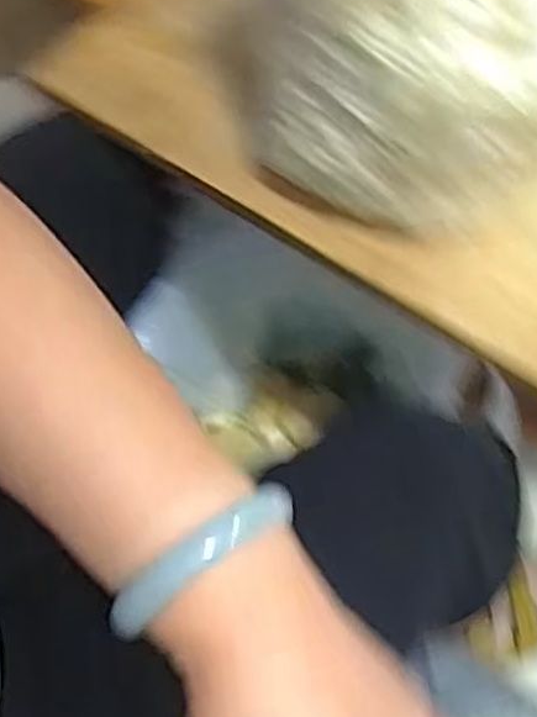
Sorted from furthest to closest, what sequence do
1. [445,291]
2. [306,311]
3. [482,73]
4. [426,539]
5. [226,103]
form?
1. [306,311]
2. [226,103]
3. [445,291]
4. [426,539]
5. [482,73]

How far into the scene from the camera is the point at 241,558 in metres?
0.267

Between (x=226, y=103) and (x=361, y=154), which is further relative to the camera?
(x=226, y=103)

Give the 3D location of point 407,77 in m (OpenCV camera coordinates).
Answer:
(0.069, -0.138, 0.377)

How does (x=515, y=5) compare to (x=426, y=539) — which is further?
(x=426, y=539)

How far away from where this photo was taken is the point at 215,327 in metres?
0.858

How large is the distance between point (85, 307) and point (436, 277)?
235mm

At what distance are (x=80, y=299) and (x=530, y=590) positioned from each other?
65.8 centimetres

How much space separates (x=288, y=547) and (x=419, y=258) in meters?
0.243

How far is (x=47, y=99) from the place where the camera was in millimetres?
564

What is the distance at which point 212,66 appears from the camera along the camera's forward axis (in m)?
0.558

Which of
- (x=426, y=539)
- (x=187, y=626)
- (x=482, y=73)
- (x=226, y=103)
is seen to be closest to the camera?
(x=187, y=626)

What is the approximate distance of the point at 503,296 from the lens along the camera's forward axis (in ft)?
1.488

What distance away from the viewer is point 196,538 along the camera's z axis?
266 mm

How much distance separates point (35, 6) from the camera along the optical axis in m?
1.058

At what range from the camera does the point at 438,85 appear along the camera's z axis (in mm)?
368

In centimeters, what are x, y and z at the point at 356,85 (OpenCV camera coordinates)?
(4.7, -14.2, 40.3)

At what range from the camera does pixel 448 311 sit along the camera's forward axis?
17.96 inches

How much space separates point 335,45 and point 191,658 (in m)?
0.293

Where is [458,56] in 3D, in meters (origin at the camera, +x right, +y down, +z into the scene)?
(0.091, -0.143, 0.359)

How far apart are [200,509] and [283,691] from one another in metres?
0.063

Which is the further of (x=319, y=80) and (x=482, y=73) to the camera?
(x=319, y=80)

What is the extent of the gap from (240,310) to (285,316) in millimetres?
48
